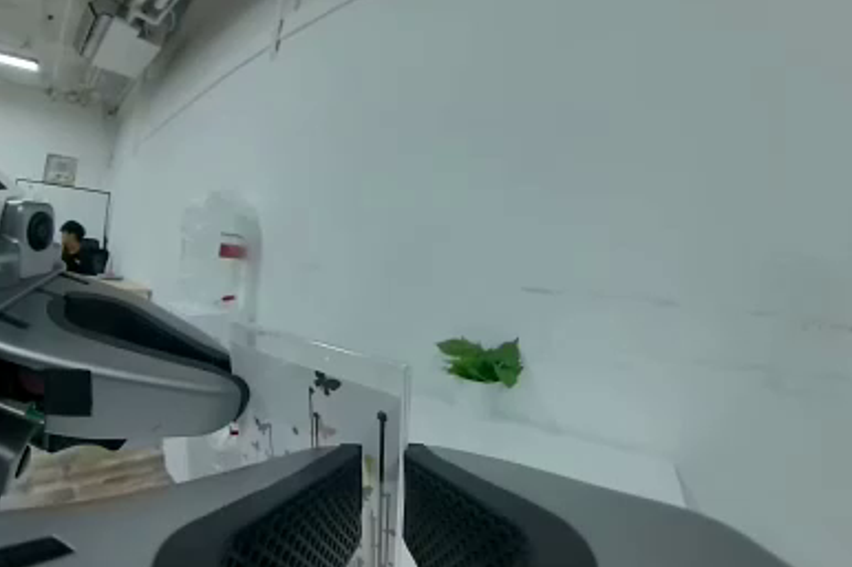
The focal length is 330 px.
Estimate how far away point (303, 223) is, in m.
1.152
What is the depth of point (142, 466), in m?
1.263
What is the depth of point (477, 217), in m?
0.793
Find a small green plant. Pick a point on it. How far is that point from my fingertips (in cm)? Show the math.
Where the fingertips would meet: at (376, 432), depth ≈ 10.7 cm
Small green plant: at (473, 362), depth ≈ 68.5 cm
Forward = object depth - fingertip depth = 68.5 - 10.7 = 57.8 cm
Right of the fingertips ≈ 16.8 cm
Down from the fingertips ≈ 13.3 cm
Distance = √(forward² + right² + down²) = √(57.8² + 16.8² + 13.3²) = 61.6 cm
